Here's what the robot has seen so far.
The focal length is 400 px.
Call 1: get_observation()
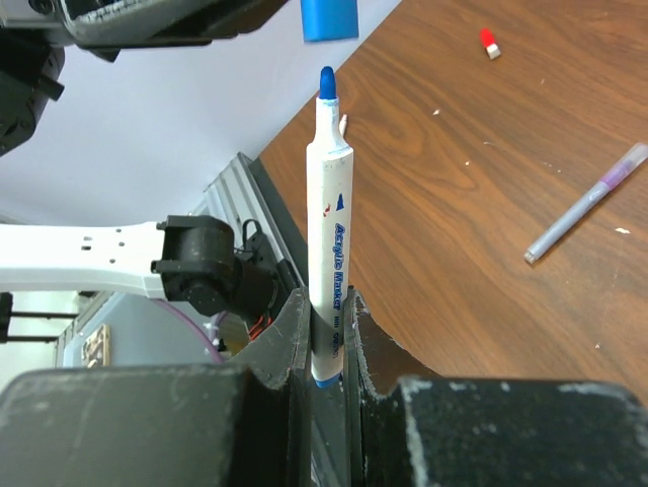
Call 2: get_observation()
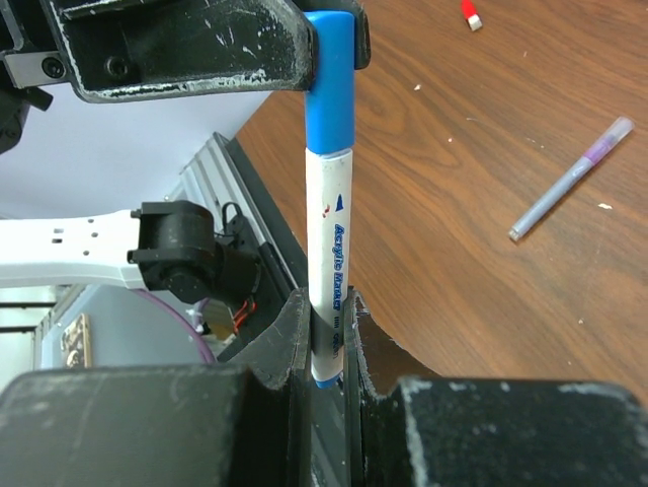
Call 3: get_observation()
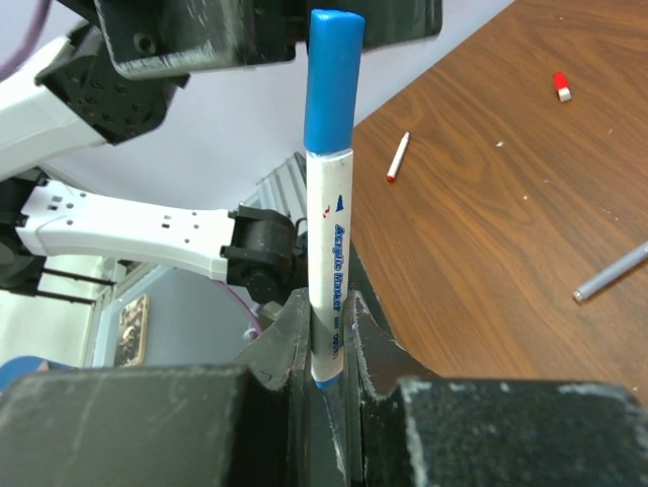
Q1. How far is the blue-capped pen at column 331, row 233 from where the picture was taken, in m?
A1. Around 0.113 m.

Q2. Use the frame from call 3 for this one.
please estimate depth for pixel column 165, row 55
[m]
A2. Its depth is about 0.124 m.

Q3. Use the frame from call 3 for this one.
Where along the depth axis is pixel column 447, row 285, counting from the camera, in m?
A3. 0.423 m from the camera.

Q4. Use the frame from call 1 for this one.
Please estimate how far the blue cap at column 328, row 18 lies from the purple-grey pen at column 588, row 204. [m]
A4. 0.299 m or so.

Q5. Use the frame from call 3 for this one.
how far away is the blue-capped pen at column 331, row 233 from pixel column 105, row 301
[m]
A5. They're about 0.923 m apart.

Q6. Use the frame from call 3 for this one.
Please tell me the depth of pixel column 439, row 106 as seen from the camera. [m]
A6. Its depth is about 0.567 m.

